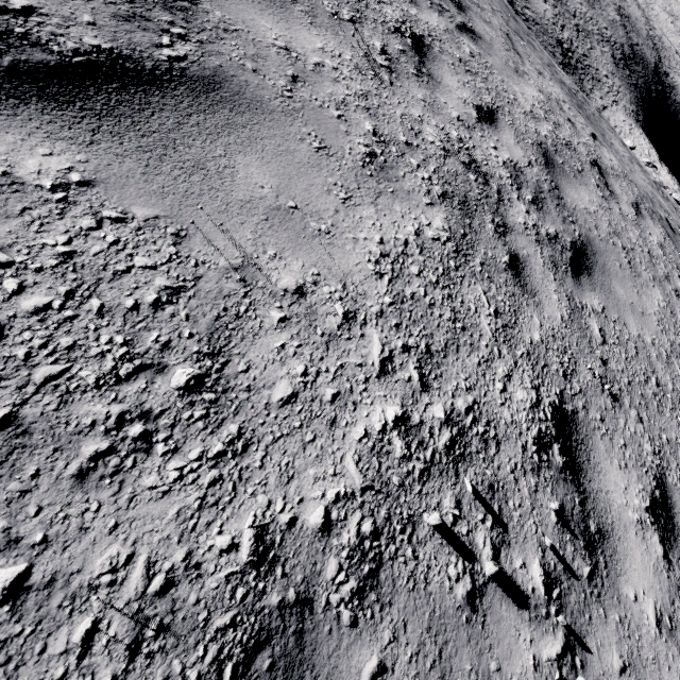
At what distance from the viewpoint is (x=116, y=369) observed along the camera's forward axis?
3.56 ft

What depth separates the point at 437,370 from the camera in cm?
182

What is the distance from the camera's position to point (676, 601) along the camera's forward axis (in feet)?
6.76

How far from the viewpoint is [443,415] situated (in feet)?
5.61

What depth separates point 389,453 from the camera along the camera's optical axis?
1467mm

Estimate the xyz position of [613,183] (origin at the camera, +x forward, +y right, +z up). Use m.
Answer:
(5.86, 4.71, 2.70)

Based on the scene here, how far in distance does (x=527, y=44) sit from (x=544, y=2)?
63.9 metres

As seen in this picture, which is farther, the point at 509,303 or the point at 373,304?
the point at 509,303

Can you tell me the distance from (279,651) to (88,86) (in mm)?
2210

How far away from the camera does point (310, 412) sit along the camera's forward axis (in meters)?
1.36

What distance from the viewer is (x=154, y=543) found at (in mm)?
963

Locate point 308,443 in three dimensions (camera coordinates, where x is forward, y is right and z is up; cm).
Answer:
(130, -12, -40)

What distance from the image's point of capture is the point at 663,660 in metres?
1.80

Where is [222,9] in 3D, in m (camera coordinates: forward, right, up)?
(2.11, -0.73, 2.05)

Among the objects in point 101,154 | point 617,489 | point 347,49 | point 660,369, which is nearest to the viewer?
point 101,154

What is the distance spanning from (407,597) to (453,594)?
0.23 metres

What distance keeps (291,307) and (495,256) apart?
190cm

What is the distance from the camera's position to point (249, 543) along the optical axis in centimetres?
108

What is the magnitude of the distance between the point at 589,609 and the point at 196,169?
112 inches

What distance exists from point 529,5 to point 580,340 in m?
66.1

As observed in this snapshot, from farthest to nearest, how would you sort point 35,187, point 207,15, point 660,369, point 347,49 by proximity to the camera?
point 660,369 → point 347,49 → point 207,15 → point 35,187

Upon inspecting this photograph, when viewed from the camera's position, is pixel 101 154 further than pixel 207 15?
No

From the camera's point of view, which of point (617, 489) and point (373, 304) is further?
point (617, 489)
